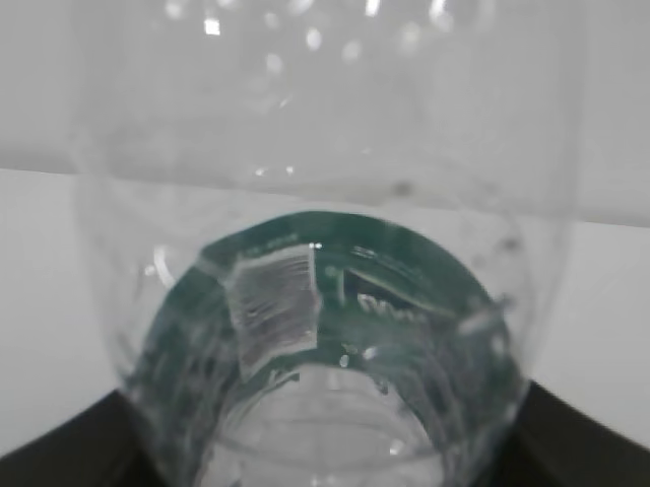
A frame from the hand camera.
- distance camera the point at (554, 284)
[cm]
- Somewhere near 29.5 cm.
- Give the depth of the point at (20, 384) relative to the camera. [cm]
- 23.1 cm or so.
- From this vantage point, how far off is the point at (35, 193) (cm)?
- 36.5 cm, roughly.
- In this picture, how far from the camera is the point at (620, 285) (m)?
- About 0.294 m.
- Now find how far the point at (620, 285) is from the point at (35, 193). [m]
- Looks like 0.394 m.
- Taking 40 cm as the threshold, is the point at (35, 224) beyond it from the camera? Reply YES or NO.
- NO
